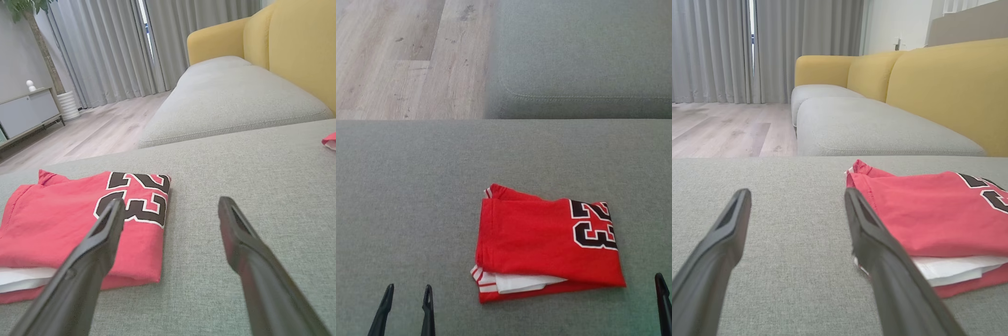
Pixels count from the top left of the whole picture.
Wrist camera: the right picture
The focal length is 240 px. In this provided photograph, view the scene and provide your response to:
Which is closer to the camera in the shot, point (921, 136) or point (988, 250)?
point (988, 250)

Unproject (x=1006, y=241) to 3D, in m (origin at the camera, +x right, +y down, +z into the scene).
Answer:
(0.154, 0.069, 0.245)

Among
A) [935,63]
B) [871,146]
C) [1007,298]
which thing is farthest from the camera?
[935,63]

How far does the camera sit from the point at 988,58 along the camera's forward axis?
90.4cm

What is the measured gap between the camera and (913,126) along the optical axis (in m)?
0.892

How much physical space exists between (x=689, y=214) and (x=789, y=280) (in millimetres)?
160

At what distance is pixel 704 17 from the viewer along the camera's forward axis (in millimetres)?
3025

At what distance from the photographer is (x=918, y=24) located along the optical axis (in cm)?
198.8

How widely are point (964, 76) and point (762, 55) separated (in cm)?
313.3

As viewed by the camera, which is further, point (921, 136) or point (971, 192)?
point (921, 136)

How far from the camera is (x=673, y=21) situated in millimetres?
2952

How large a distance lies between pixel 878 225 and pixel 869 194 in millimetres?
192

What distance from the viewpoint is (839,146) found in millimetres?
714

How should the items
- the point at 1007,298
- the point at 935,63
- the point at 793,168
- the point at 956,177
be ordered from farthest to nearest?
the point at 935,63, the point at 793,168, the point at 956,177, the point at 1007,298

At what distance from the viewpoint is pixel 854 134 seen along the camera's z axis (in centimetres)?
76.8

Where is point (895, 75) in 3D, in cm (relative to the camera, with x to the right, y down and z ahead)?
(34.7, -59.7, 164.5)

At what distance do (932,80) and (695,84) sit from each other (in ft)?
11.246

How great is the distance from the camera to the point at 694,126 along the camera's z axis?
2051 millimetres

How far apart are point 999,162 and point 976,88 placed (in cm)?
48.2

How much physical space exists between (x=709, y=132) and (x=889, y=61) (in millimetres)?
1529

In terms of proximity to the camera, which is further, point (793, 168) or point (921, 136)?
point (921, 136)

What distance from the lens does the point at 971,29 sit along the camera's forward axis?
142.6 centimetres

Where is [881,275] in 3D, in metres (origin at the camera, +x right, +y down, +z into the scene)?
(0.012, 0.032, 0.073)
